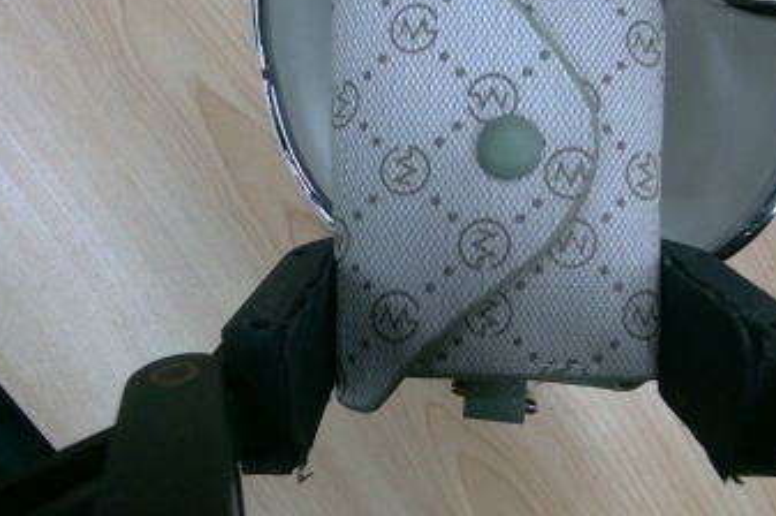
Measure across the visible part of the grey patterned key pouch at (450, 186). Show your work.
Real size ≈ 4.9 cm
Edge pixels: (337, 186), (657, 186)
Size in pixels = 657 − 337 = 320 px
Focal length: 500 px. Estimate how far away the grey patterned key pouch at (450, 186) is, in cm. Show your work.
Depth = focal length × real size ÷ size in pixels = 500 × 4.9 ÷ 320 = 7.7 cm
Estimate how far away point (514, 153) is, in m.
0.072
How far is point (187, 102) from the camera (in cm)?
18.9
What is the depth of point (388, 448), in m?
0.214
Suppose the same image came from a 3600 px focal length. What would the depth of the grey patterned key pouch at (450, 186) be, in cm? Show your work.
Depth = focal length × real size ÷ size in pixels = 3600 × 4.9 ÷ 320 = 55.1 cm
